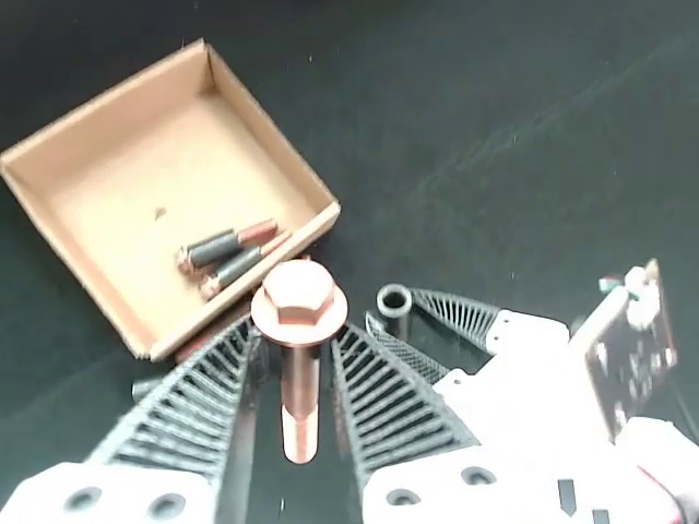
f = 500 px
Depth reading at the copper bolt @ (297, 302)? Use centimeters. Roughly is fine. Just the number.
11
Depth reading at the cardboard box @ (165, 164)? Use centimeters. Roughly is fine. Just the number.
36
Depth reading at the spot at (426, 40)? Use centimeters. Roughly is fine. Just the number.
44
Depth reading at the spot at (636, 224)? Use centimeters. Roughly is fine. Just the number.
43
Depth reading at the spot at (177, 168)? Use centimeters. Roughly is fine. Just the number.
36
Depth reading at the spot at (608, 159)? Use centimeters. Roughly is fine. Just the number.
44
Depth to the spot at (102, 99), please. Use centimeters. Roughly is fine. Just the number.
33
